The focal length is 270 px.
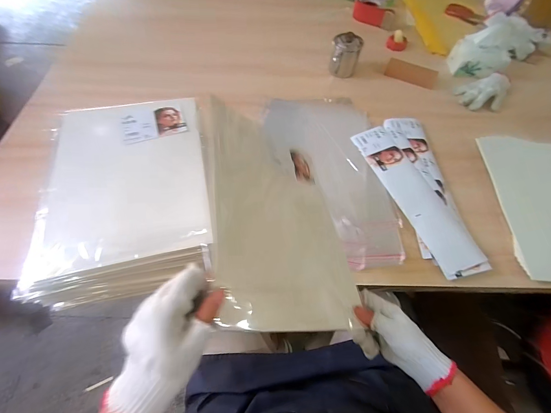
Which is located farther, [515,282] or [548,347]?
[548,347]

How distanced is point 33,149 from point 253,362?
806mm

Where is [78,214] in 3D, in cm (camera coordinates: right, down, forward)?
(-32.2, 1.4, 44.2)

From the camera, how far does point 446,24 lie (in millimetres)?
947

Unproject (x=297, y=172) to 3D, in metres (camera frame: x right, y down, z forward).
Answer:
(0.042, -0.065, 0.526)

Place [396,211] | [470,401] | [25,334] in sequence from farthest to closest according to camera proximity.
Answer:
[25,334], [396,211], [470,401]

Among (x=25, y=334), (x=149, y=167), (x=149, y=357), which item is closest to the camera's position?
(x=149, y=357)

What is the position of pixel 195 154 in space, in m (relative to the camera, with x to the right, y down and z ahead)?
(-0.152, -0.098, 0.509)

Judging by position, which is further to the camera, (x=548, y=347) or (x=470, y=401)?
(x=548, y=347)

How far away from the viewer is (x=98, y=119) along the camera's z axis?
0.543m

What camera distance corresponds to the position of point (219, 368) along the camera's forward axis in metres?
0.496

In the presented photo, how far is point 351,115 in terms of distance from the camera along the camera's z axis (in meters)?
0.740

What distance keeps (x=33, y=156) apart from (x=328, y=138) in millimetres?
805

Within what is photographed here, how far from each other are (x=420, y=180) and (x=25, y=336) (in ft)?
5.447

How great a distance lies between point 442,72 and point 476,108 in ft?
0.553

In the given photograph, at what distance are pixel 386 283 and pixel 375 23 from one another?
3.085 ft

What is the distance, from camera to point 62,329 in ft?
3.969

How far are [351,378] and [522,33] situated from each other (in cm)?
111.9

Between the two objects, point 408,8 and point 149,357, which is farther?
point 408,8

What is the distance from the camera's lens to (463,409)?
0.333 metres

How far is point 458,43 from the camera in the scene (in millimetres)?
808

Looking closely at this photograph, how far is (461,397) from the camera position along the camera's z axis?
33.6cm

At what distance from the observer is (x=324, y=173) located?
0.650 m
